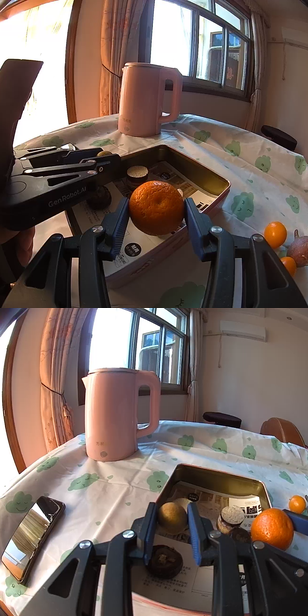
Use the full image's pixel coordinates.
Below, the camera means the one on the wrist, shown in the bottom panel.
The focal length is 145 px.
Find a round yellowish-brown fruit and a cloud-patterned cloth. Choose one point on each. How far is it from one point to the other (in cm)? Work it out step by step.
Round yellowish-brown fruit: at (172, 517), depth ≈ 10.6 cm
Cloud-patterned cloth: at (119, 478), depth ≈ 26.1 cm
Gap across the image ≈ 10.1 cm
Depth gap = 26.1 - 10.6 = 15.5 cm
Distance = sqrt(gap across the image^2 + depth gap^2) = sqrt(10.1^2 + 15.5^2) = 18.5 cm
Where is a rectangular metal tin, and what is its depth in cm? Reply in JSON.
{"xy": [217, 477], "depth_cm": 22.9}
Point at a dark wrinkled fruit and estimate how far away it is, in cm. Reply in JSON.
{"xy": [164, 561], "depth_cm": 11.7}
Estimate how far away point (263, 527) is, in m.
0.09
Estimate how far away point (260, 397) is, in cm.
185.3
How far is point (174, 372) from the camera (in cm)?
186.2
